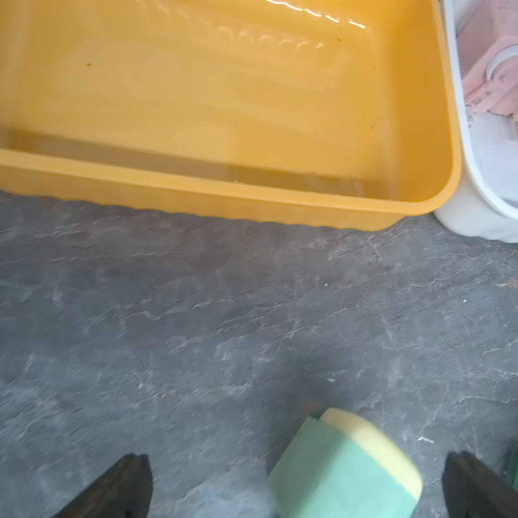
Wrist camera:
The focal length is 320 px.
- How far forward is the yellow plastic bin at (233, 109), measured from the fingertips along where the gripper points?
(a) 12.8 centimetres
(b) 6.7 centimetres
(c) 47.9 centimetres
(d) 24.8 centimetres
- d
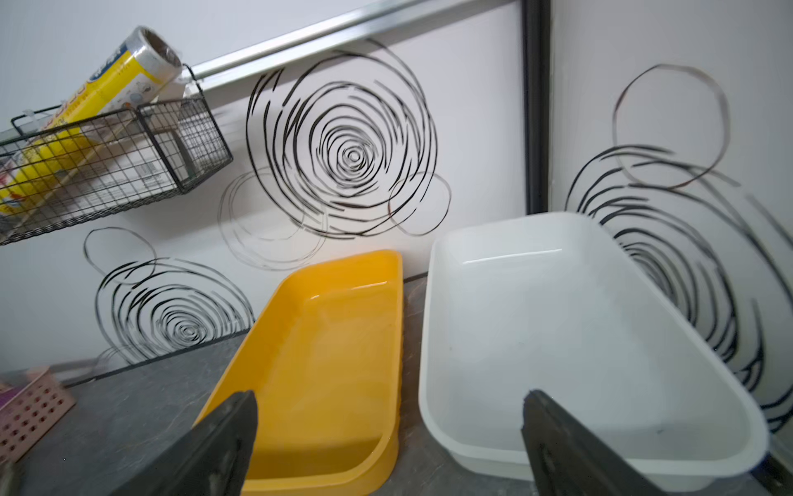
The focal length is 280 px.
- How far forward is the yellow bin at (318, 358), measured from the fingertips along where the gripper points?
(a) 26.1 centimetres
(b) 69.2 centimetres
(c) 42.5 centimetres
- a
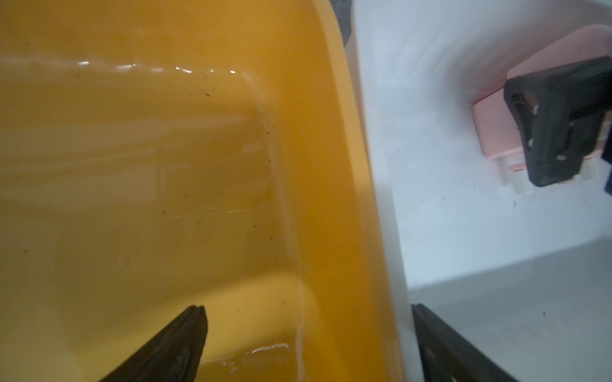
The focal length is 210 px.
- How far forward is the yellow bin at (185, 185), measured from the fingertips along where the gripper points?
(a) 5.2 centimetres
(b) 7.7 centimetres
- a
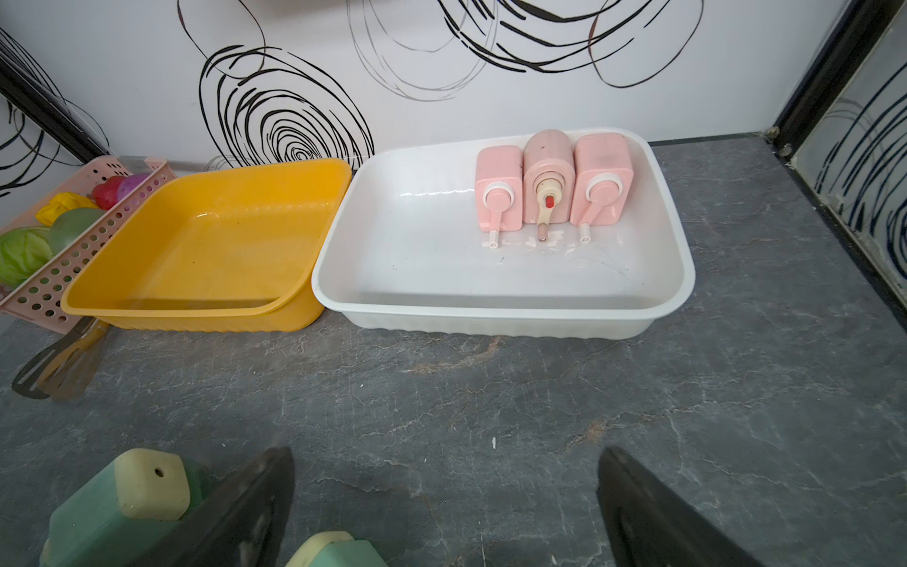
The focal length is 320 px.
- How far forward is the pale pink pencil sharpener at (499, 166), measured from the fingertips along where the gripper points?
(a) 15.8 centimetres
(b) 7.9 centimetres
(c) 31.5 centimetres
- c
